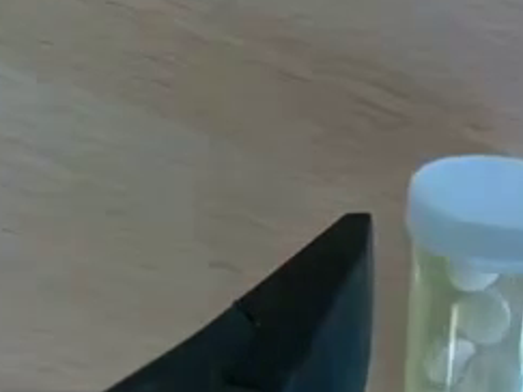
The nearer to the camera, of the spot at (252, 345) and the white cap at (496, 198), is the spot at (252, 345).
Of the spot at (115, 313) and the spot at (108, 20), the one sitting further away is the spot at (115, 313).
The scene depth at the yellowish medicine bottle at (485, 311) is 0.105 meters.
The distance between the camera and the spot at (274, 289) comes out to 0.078 meters.
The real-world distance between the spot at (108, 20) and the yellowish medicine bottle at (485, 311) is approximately 0.075 meters.
